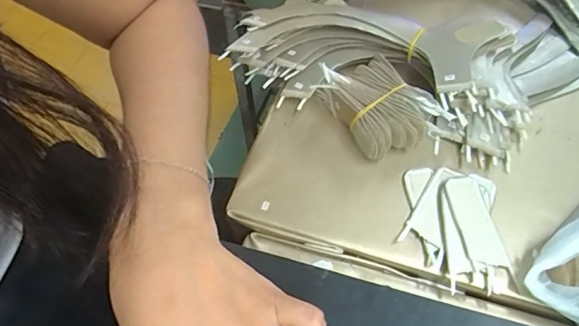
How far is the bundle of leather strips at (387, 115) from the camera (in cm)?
37.9
